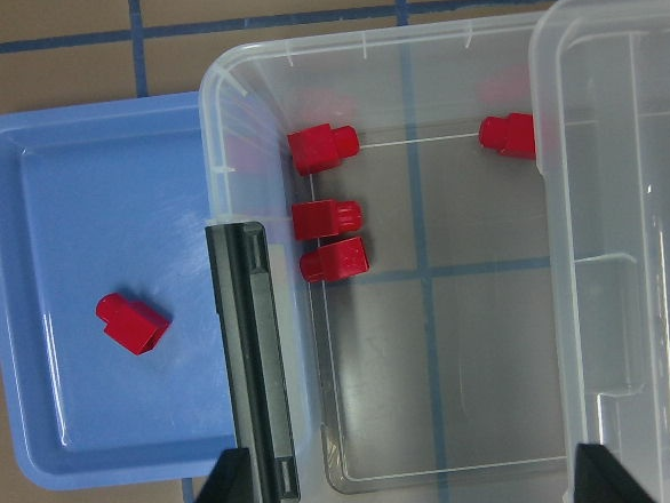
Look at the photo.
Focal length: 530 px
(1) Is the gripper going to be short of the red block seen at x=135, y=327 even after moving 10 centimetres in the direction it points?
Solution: Yes.
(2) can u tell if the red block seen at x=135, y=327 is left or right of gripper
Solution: Left.
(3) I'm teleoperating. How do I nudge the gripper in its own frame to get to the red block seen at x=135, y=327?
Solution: 21.7 centimetres to the left, 2.9 centimetres down, 29.6 centimetres forward.
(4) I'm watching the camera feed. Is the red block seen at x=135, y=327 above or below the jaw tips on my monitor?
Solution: Above.
